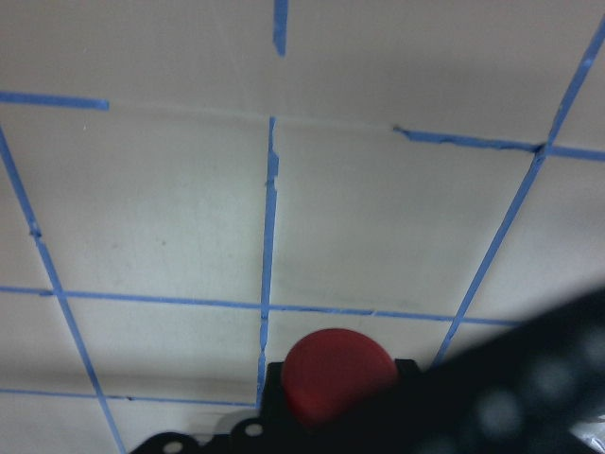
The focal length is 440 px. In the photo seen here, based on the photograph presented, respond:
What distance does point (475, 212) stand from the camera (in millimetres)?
437

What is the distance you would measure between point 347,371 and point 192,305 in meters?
0.43

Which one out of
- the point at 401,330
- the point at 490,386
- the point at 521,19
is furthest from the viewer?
the point at 401,330

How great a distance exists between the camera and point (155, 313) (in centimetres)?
53.8

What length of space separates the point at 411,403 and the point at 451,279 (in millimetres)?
401

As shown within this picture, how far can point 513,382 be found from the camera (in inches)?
6.77

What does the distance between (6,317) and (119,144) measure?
318mm

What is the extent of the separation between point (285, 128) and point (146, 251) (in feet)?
0.69

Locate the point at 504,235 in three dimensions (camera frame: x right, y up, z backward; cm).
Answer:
(20.8, -0.6, -45.7)

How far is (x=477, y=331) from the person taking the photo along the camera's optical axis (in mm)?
563

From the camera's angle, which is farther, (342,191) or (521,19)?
(342,191)

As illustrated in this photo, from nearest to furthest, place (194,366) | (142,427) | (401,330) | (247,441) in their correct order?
(247,441), (401,330), (194,366), (142,427)

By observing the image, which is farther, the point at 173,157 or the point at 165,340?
the point at 165,340

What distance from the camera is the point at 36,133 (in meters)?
0.38

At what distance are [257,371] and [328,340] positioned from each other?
517 millimetres

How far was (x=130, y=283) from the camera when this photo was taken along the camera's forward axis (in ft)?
1.65

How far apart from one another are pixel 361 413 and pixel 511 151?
0.34 m

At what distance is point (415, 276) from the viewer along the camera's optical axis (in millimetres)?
497

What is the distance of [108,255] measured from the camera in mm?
475

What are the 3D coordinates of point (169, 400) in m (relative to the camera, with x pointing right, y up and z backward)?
(-0.208, -0.264, -0.673)

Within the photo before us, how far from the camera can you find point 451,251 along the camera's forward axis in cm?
47.2

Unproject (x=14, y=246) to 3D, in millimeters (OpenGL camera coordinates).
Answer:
(-309, -19, -466)
